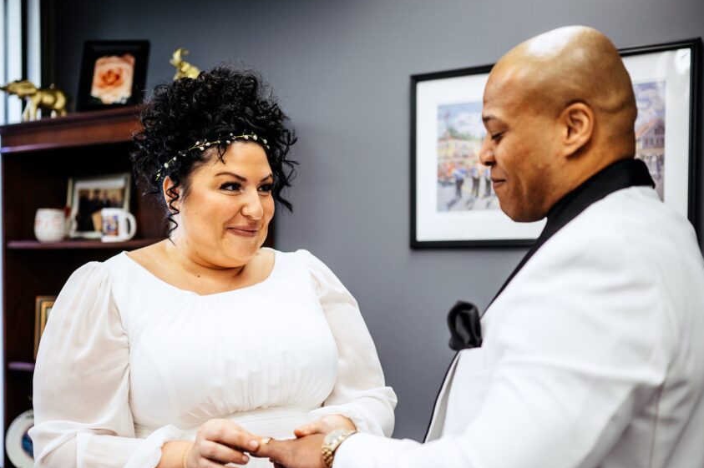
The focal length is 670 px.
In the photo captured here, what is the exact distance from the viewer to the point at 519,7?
7.31 ft

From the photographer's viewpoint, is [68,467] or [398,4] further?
[398,4]

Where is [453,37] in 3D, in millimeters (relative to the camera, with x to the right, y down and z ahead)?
(348, -675, 2318)

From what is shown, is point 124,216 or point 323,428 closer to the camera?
point 323,428

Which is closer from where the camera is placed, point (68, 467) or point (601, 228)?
point (601, 228)

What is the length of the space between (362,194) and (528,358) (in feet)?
5.50

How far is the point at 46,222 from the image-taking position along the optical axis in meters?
2.70

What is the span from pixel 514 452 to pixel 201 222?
35.1 inches

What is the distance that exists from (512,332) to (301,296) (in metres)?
0.77

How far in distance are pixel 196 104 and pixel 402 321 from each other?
1219 mm

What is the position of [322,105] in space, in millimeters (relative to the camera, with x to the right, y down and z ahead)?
(-111, -486, 2535)

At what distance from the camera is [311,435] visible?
112 centimetres

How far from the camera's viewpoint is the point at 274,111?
157cm

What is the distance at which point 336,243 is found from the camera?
2.51 metres

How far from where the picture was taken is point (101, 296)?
137 centimetres

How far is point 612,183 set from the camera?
3.11ft

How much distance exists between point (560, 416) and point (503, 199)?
14.8 inches

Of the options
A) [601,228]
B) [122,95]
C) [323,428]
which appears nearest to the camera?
[601,228]

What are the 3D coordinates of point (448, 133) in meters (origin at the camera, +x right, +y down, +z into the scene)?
(0.33, -0.35, 2.31)

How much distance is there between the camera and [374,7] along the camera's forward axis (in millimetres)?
2450

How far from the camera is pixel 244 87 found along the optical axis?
153cm

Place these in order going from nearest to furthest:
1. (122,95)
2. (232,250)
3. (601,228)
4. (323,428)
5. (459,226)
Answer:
(601,228)
(323,428)
(232,250)
(459,226)
(122,95)

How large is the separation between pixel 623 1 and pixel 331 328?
4.50 ft
